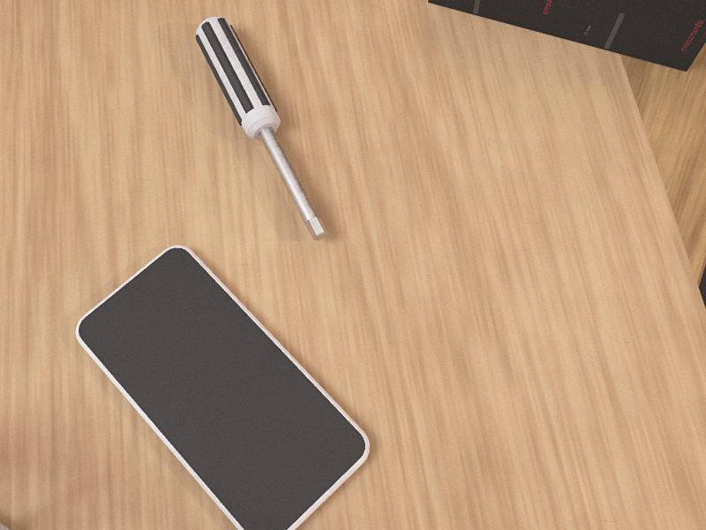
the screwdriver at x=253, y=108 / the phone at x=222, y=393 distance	6.0 inches
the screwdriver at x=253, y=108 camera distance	16.8 inches
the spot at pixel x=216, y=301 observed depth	15.7 inches
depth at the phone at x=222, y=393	15.1 inches
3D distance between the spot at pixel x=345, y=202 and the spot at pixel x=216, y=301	3.5 inches
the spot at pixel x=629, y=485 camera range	14.7 inches
